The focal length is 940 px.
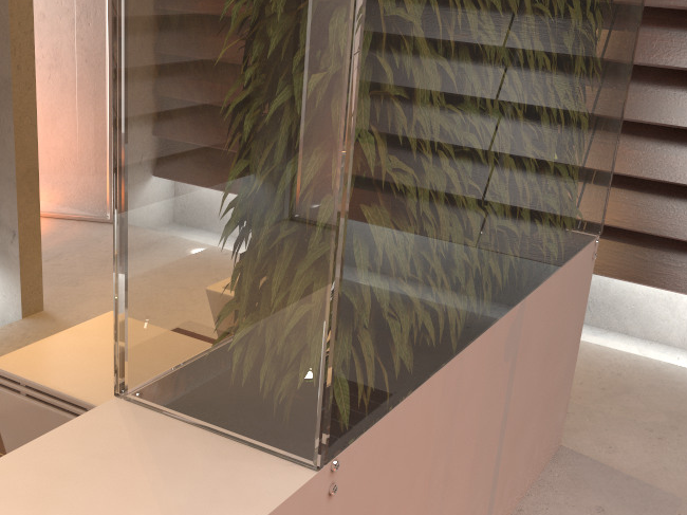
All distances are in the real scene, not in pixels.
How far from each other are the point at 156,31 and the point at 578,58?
99cm

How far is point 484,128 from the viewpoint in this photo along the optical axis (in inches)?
58.5

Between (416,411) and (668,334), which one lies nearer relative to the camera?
(416,411)

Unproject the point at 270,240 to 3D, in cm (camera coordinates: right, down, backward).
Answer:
(-9, -2, -117)

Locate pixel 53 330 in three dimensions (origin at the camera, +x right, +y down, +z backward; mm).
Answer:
(-965, 242, -3073)

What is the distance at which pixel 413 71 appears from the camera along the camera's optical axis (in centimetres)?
120

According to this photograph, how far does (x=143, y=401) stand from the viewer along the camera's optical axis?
1.34 meters

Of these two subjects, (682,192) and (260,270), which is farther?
(682,192)

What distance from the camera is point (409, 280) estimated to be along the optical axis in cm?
135

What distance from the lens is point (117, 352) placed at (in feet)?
4.41

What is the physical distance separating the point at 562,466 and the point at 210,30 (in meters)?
1.77

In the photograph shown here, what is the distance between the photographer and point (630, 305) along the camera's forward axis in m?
3.62

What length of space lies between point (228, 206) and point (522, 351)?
1018mm

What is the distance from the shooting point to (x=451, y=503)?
1.80 m

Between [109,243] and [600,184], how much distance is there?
2.35m

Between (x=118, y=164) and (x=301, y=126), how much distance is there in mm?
297

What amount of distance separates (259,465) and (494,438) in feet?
2.83

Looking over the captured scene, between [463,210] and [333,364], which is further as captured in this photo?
[463,210]

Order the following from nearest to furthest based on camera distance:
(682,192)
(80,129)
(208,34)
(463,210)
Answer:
(208,34), (463,210), (682,192), (80,129)

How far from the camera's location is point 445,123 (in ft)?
4.39

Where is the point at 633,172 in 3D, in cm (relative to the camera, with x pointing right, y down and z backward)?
(101, -29, -332)

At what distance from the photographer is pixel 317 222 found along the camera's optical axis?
1126 millimetres

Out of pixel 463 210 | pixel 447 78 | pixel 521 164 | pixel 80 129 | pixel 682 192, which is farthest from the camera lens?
pixel 80 129
